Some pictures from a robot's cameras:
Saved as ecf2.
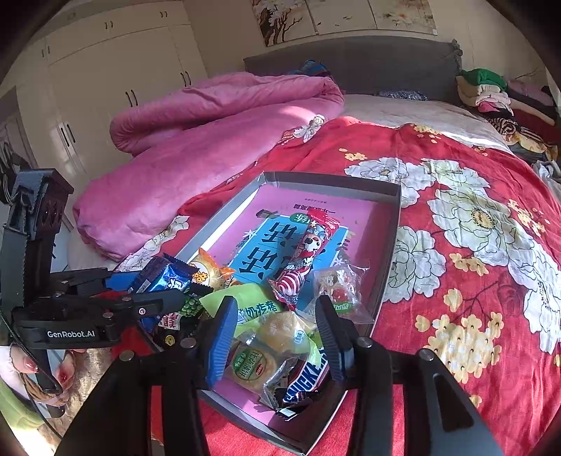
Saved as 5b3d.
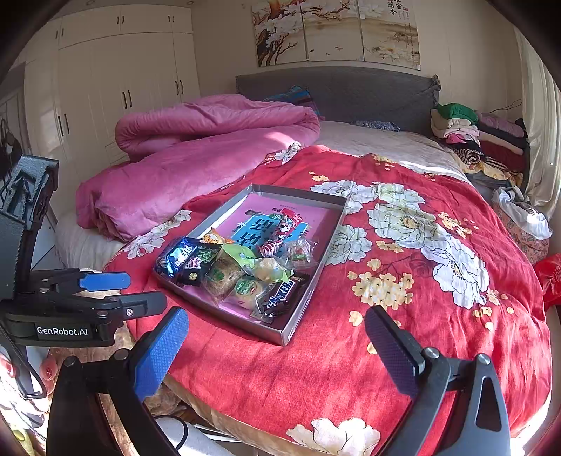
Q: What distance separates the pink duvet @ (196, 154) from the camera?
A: 58.5 cm
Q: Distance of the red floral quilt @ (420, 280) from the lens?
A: 25.4 cm
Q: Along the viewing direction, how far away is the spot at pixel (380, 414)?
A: 14.2 cm
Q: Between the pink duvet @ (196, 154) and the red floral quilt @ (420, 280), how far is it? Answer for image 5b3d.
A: 64.8 cm
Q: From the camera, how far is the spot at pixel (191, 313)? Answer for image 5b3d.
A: 26.3 cm
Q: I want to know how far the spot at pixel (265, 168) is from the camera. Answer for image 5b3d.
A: 61.4 cm
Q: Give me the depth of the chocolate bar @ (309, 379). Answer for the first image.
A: 12.8 cm
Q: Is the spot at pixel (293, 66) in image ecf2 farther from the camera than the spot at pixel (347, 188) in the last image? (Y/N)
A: Y
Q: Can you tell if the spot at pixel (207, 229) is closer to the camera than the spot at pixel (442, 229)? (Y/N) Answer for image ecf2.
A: N
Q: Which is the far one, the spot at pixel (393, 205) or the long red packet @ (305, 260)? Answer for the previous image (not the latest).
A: The spot at pixel (393, 205)
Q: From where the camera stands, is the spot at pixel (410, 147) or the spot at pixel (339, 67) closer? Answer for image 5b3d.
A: The spot at pixel (410, 147)
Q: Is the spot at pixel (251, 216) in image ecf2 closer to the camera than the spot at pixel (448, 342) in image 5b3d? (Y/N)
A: N
